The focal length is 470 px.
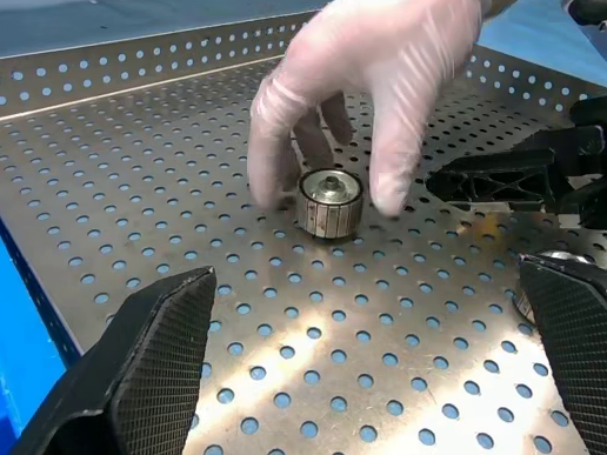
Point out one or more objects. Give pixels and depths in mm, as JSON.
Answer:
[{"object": "upright roller", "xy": [332, 202], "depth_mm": 231}]

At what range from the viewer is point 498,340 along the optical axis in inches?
7.84

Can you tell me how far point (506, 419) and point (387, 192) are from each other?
0.346 ft

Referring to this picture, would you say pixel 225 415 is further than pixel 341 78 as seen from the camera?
No

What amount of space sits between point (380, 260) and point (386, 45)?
0.103 meters

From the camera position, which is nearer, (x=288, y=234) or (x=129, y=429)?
(x=129, y=429)

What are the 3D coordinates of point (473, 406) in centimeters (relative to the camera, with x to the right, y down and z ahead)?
(6.5, 6.8, 17.5)

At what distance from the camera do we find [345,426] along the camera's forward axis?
0.545ft

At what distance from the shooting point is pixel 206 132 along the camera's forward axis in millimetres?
323

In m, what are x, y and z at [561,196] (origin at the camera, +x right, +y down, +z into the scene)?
(0.115, -0.013, 0.198)

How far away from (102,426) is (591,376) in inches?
2.99

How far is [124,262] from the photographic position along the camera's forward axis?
0.733 ft

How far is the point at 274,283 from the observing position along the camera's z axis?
0.217 m

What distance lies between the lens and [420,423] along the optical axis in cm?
16.8

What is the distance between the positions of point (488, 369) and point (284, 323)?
8.7 centimetres

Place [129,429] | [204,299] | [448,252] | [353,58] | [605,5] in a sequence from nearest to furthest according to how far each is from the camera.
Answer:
[129,429] < [204,299] < [605,5] < [353,58] < [448,252]

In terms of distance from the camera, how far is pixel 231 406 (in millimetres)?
169

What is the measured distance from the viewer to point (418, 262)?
234 millimetres
